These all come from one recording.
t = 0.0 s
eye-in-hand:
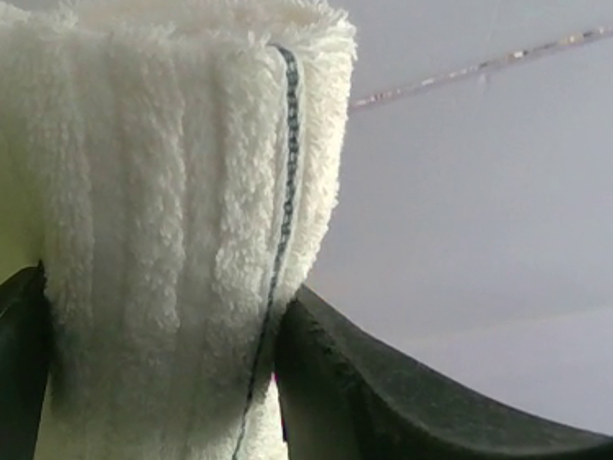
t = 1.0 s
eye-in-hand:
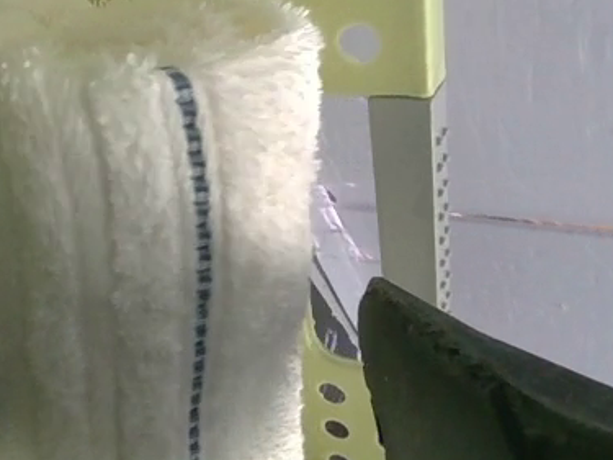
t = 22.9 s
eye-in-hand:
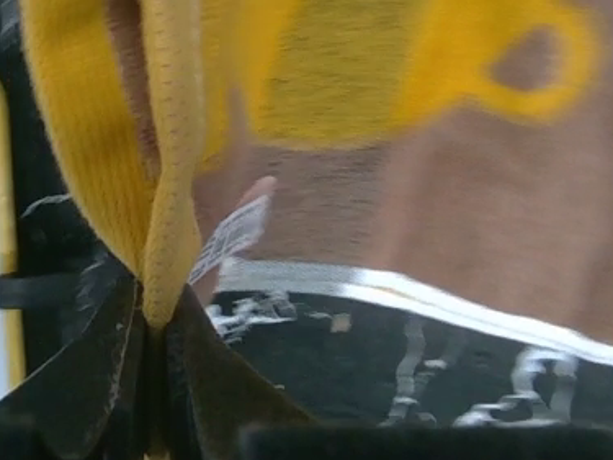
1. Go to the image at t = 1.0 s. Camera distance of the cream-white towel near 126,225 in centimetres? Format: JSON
{"result_cm": 9.4}
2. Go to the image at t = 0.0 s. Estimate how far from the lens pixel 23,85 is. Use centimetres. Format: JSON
{"result_cm": 9.6}
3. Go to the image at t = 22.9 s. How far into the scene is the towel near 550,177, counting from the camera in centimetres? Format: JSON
{"result_cm": 24.1}
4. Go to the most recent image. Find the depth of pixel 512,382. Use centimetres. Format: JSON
{"result_cm": 27.7}
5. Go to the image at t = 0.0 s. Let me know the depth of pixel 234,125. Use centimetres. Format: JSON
{"result_cm": 9.8}
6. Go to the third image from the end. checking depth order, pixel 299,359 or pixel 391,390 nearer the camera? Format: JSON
{"result": "pixel 391,390"}
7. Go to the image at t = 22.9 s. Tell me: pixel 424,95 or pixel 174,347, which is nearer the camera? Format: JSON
{"result": "pixel 174,347"}
